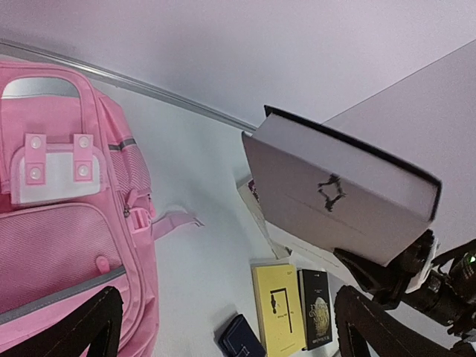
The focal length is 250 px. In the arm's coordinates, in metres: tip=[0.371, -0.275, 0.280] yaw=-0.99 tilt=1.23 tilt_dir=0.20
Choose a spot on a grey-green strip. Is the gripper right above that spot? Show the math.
Grey-green strip: at (42, 303)
Going straight down, the gripper lands at: (73, 302)
Error right in the picture ≈ -0.049 m
Error up in the picture ≈ -0.013 m
Picture right, in the arm's axes = (cos(yaw), sin(yaw)) = (cos(-0.99), sin(-0.99)) = (0.549, -0.836)
Picture up, in the arm's axes = (-sin(yaw), cos(yaw)) = (0.836, 0.549)
Move = error right × picture right + error up × picture up = -0.049 × (0.549, -0.836) + (-0.013) × (0.836, 0.549) = (-0.038, 0.034) m
New position = tip + move = (0.371, -0.275) + (-0.038, 0.034) = (0.333, -0.241) m
Length of the move = √((-0.038)² + 0.034²) = 0.051 m
Lined up (within 0.02 m)? 0.051 ≥ 0.02, so no
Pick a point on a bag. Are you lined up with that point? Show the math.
Bag: at (78, 212)
Going straight down, the gripper lands at: (73, 302)
Error right in the picture ≈ -0.033 m
Error up in the picture ≈ 0.094 m
Picture right, in the arm's axes = (cos(yaw), sin(yaw)) = (cos(-0.99), sin(-0.99)) = (0.549, -0.836)
Picture up, in the arm's axes = (-sin(yaw), cos(yaw)) = (0.836, 0.549)
Move = error right × picture right + error up × picture up = -0.033 × (0.549, -0.836) + 0.094 × (0.836, 0.549) = (0.060, 0.079) m
New position = tip + move = (0.371, -0.275) + (0.060, 0.079) = (0.431, -0.196) m
Length of the move = √(0.060² + 0.079²) = 0.099 m
Lined up (within 0.02 m)? 0.099 ≥ 0.02, so no
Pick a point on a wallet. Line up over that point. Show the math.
Wallet: at (239, 341)
Going straight down, the gripper lands at: (73, 302)
Error right in the picture ≈ 0.272 m
Error up in the picture ≈ -0.032 m
Picture right, in the arm's axes = (cos(yaw), sin(yaw)) = (cos(-0.99), sin(-0.99)) = (0.549, -0.836)
Picture up, in the arm's axes = (-sin(yaw), cos(yaw)) = (0.836, 0.549)
Move = error right × picture right + error up × picture up = 0.272 × (0.549, -0.836) + (-0.032) × (0.836, 0.549) = (0.123, -0.245) m
New position = tip + move = (0.371, -0.275) + (0.123, -0.245) = (0.494, -0.520) m
Length of the move = √(0.123² + (-0.245)²) = 0.274 m
Lined up already (within 0.02 m)? 0.274 ≥ 0.02, so no
